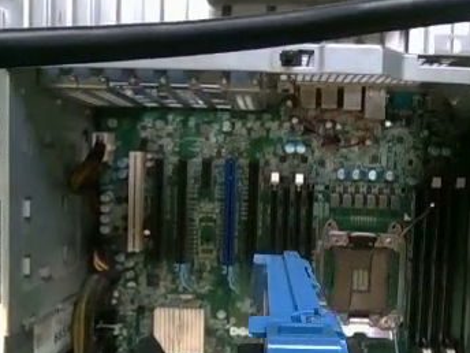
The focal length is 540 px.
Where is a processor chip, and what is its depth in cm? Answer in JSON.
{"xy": [179, 326], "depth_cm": 47.6}
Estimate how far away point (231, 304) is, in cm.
48.1
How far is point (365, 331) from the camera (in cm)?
47.0
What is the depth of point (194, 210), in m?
0.47
